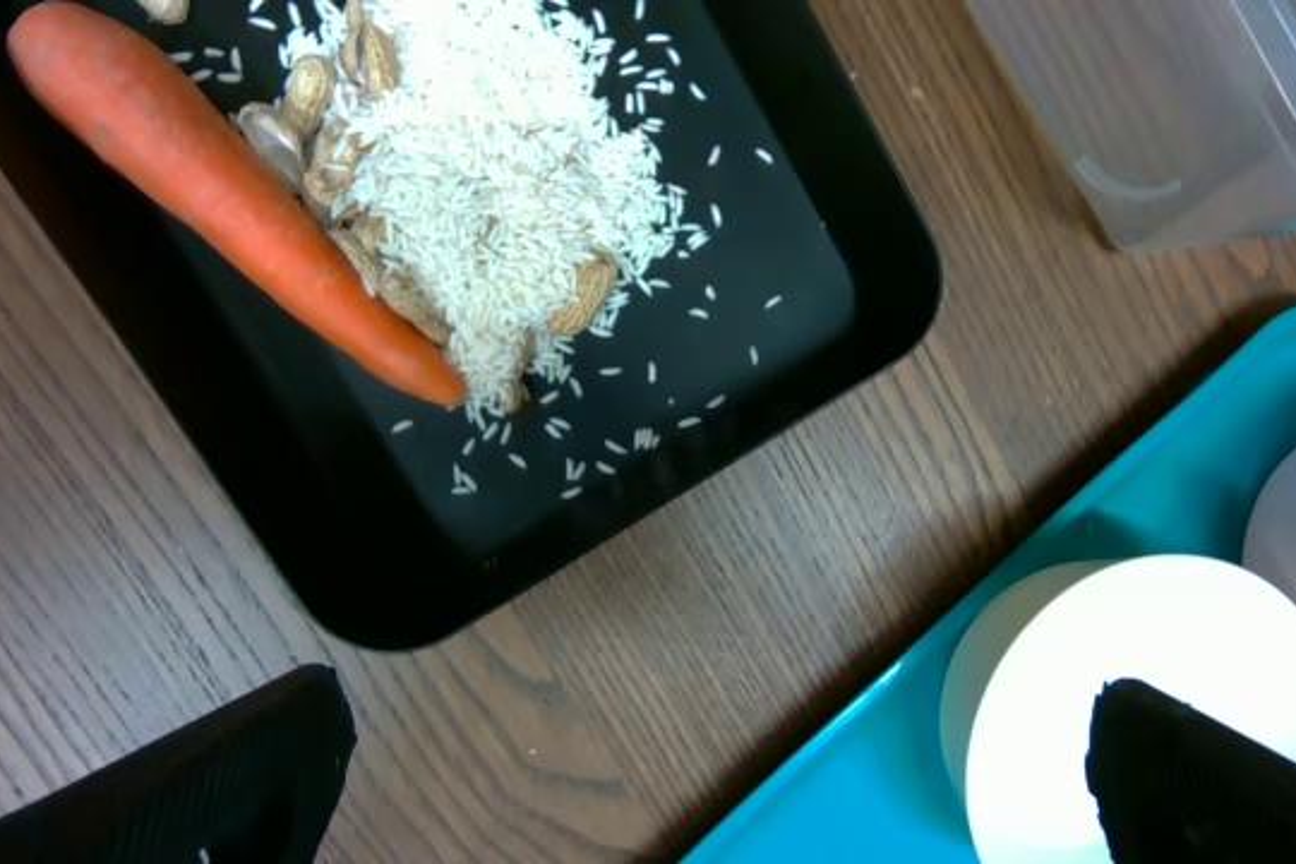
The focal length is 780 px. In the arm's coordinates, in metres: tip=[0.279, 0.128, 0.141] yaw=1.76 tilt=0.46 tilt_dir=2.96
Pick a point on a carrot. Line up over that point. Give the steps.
Carrot: at (109, 85)
Where the gripper would land: (635, 525)
Offset right in the image ≈ -0.128 m
Offset up in the image ≈ 0.111 m
Image right, in the arm's axes = (cos(yaw), sin(yaw)) = (cos(1.76), sin(1.76)) = (-0.188, 0.982)
Image up, in the arm's axes = (-sin(yaw), cos(yaw)) = (-0.982, -0.188)
Move = offset right × image right + offset up × image up = -0.128 × (-0.188, 0.982) + 0.111 × (-0.982, -0.188) = (-0.085, -0.147) m
Target = tip + move = (0.279, 0.128) + (-0.085, -0.147) = (0.194, -0.019) m
Distance to move = √((-0.085)² + (-0.147)²) = 0.170 m
Lined up to begin with (within 0.02 m)? 0.170 ≥ 0.02, so no
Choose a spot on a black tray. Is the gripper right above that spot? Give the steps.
Black tray: at (402, 555)
Where the gripper would land: (635, 525)
Offset right in the image ≈ -0.069 m
Offset up in the image ≈ -0.008 m
Image right, in the arm's axes = (cos(yaw), sin(yaw)) = (cos(1.76), sin(1.76)) = (-0.188, 0.982)
Image up, in the arm's axes = (-sin(yaw), cos(yaw)) = (-0.982, -0.188)
Move = offset right × image right + offset up × image up = -0.069 × (-0.188, 0.982) + (-0.008) × (-0.982, -0.188) = (0.021, -0.066) m
Target = tip + move = (0.279, 0.128) + (0.021, -0.066) = (0.300, 0.062) m
Distance to move = √(0.021² + (-0.066)²) = 0.069 m
Lined up (within 0.02 m)? 0.069 ≥ 0.02, so no
